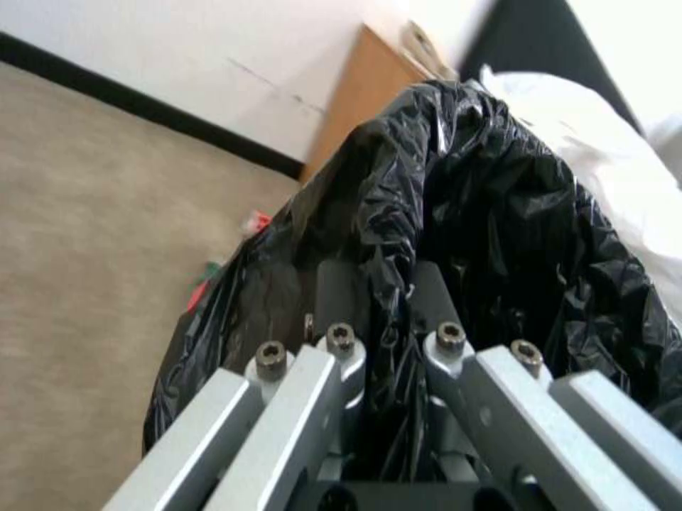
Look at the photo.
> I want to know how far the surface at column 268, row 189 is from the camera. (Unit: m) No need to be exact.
0.96 metres
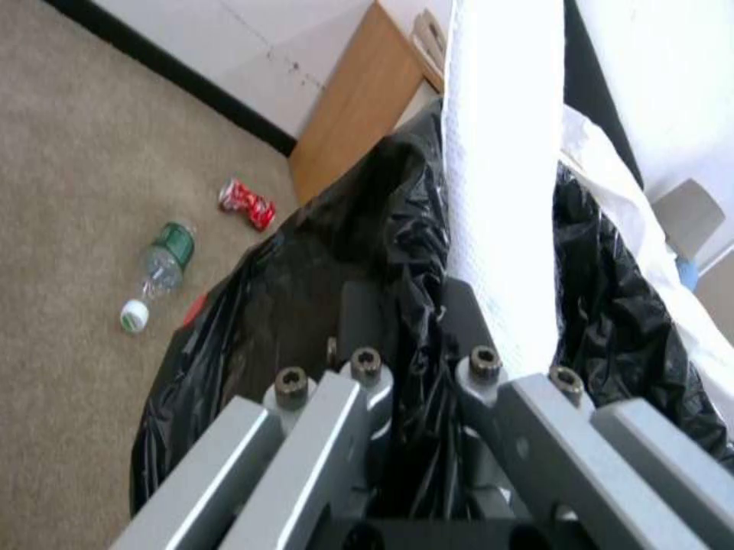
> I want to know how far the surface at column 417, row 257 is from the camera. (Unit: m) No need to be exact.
0.11 metres
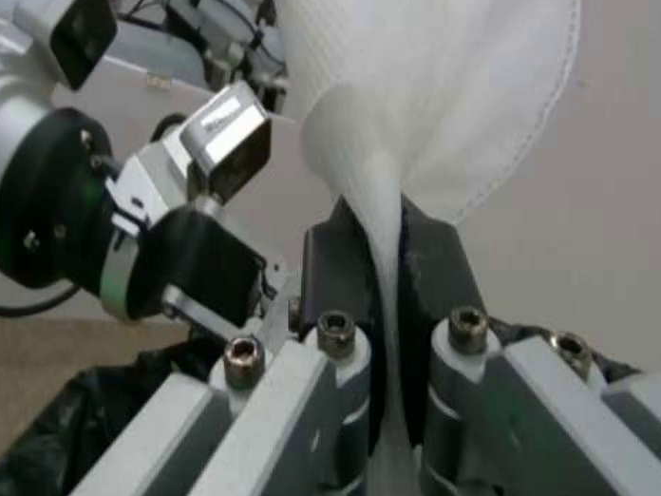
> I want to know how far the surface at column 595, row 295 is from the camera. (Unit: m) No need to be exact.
1.03 metres
